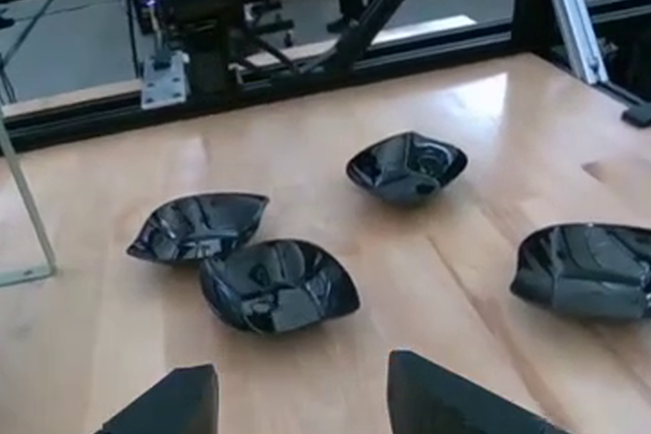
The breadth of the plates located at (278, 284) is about 8.3 centimeters.
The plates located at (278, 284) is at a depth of 35.8 centimeters.
